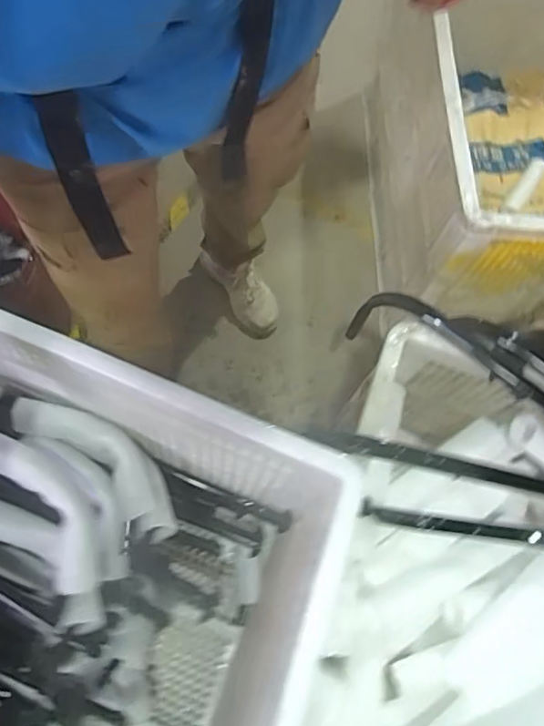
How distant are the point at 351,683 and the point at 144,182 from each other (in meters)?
0.72

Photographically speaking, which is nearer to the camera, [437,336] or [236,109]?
[236,109]

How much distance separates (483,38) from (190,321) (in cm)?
115.2

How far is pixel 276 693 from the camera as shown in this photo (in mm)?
567

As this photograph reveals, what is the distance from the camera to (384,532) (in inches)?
33.12

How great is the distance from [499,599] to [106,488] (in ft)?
1.92

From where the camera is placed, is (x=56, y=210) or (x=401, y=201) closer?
(x=56, y=210)

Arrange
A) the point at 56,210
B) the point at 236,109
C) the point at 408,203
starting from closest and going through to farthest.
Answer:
the point at 236,109, the point at 56,210, the point at 408,203

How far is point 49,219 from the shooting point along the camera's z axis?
565 mm

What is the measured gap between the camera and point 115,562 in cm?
79.8

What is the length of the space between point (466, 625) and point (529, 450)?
10.81 inches

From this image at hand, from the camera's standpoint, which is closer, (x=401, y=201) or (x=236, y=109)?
(x=236, y=109)

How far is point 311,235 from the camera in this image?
1446mm

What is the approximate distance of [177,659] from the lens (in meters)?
1.05

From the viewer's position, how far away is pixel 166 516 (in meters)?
0.86

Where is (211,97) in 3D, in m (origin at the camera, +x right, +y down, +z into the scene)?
(-0.052, -0.217, 0.447)

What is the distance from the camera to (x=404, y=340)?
2.604ft

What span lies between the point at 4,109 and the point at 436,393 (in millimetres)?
767

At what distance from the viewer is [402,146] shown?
126.7 centimetres

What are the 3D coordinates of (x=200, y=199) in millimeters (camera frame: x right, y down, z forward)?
(-191, -415, 1393)

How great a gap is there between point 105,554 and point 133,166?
1.730 ft

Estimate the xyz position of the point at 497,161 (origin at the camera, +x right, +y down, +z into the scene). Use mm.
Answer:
(585, -538, 1541)

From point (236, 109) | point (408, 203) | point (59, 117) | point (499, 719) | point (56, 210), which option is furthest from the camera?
point (408, 203)
